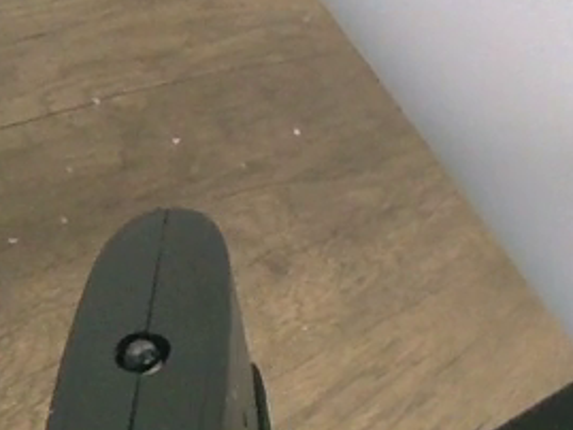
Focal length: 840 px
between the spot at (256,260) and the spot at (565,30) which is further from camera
the spot at (565,30)
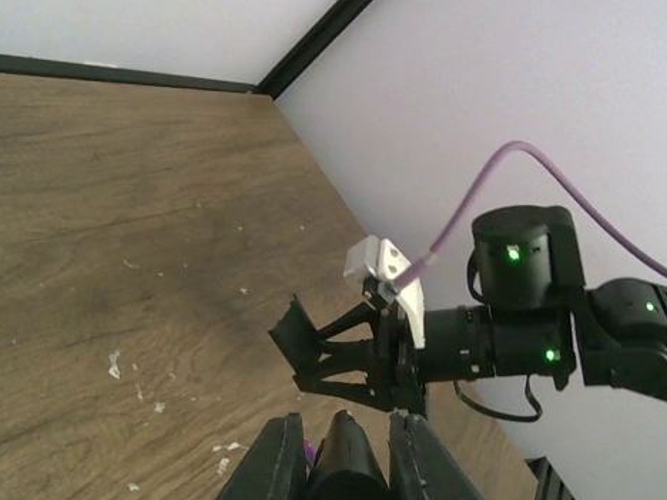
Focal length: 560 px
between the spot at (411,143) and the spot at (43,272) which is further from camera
the spot at (411,143)
